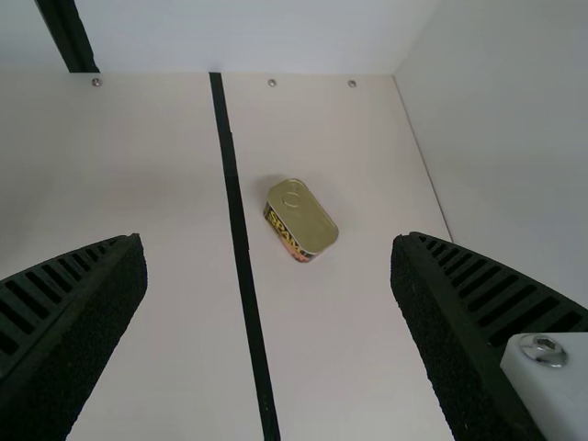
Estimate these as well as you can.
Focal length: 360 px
Prompt: How wide must the gripper open to fit around the can @ 305,229? Give it in cm. Number only.
Response: 6.3

Prompt: Give the depth of the can @ 305,229 relative to the camera. Give it in cm. Number only.
Response: 43.9

Prompt: How long do you think the can @ 305,229 is? Give it in cm. Number only.
Response: 10.1

